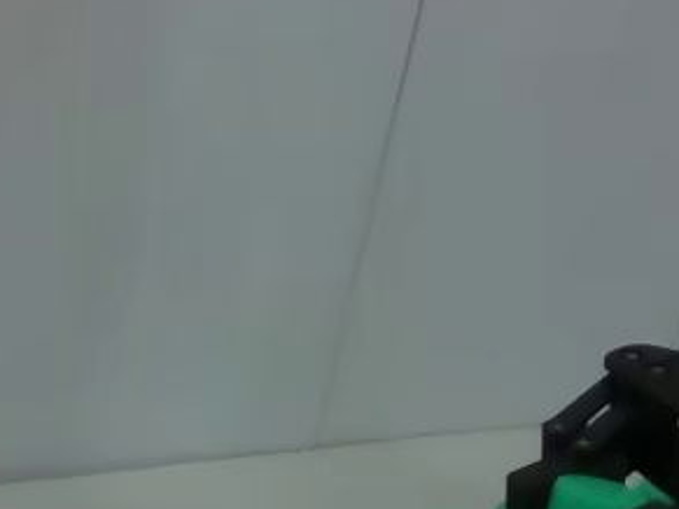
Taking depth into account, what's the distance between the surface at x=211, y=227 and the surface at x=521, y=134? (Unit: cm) 22.0 centimeters.
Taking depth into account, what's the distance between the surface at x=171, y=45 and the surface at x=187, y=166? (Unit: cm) 5.7 centimeters.
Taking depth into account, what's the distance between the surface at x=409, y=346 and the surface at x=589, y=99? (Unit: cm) 17.4 centimeters.
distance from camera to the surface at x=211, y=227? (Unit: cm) 65.8 centimeters.
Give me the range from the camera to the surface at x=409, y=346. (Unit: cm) 79.9 centimeters.
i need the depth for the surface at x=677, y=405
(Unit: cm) 34.5 centimeters.
